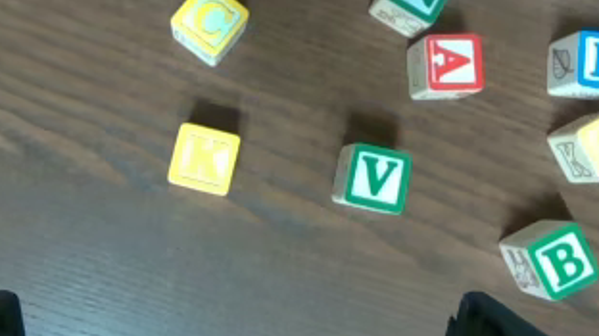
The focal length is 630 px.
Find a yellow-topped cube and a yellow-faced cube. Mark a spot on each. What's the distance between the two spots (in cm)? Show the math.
Yellow-topped cube: at (598, 144), depth: about 31.8 cm
Yellow-faced cube: at (204, 152), depth: about 30.7 cm
Difference in the image plane: about 20.1 cm
Depth difference = 31.8 - 30.7 = 1.1 cm
Straight-line distance = sqrt(difference in the image plane^2 + depth difference^2) = sqrt(20.1^2 + 1.1^2) = 20.1 cm
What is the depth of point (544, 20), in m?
0.357
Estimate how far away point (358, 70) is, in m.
0.348
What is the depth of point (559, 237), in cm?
31.0
